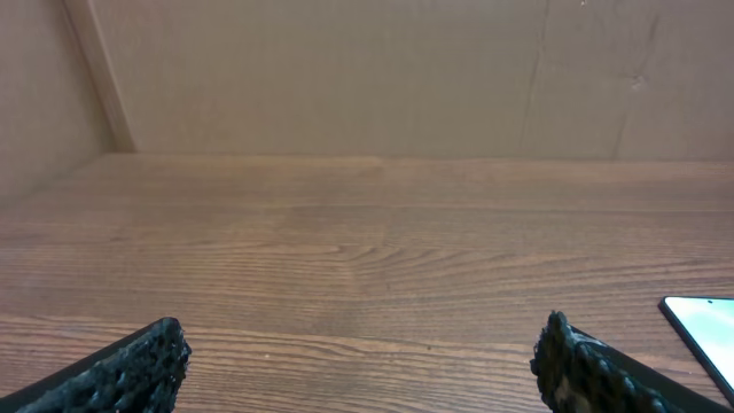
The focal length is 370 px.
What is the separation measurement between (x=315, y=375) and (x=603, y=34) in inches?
22.28

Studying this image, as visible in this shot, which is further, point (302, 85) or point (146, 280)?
point (302, 85)

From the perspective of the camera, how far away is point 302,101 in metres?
0.60

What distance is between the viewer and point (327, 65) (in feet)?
1.87

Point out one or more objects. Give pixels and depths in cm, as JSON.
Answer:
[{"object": "brown cardboard wall", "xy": [367, 69], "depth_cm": 56.7}]

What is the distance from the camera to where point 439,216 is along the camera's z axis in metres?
0.46

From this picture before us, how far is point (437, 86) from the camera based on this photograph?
56.8 cm

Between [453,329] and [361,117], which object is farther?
[361,117]

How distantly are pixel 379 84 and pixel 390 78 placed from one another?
20 mm

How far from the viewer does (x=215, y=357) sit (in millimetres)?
293

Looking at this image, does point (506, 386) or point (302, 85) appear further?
point (302, 85)

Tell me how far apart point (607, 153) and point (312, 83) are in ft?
1.58

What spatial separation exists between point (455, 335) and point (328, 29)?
0.46 metres

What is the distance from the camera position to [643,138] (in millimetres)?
572

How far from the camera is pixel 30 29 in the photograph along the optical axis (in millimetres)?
547

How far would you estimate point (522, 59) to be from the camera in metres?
0.54

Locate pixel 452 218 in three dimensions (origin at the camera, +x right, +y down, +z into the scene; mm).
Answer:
(103, 14, 455)

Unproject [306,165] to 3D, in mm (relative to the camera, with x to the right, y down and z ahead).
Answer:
(-100, -67, 607)
